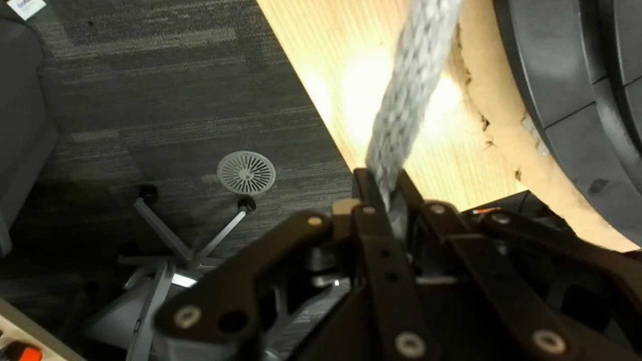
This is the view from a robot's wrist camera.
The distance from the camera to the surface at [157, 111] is 1.277 meters.
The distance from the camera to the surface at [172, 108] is 1.272 meters.
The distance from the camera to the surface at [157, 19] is 1.081 meters.
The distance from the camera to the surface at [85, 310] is 1.824 meters.
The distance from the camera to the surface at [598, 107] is 0.190 meters.
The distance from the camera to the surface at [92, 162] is 1.407 meters.
